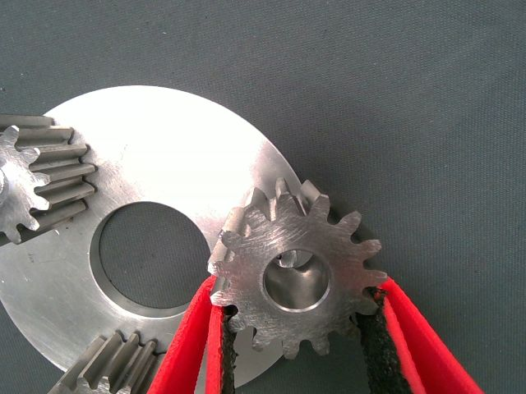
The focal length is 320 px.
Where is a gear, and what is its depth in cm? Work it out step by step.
Location: (292, 274)
Edges: (233, 210), (353, 329)
Apparent span = √((353 − 233)² + (329 − 210)²) = 169 px
Physical span ≈ 4.2 cm
Distance = focal length × physical span ÷ apparent span = 320 × 4.2 ÷ 169 = 8.0 cm
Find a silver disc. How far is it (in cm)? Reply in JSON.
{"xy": [170, 148], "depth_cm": 11.6}
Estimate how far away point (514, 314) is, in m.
0.14
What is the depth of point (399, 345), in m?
0.07
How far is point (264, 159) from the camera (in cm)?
11.6
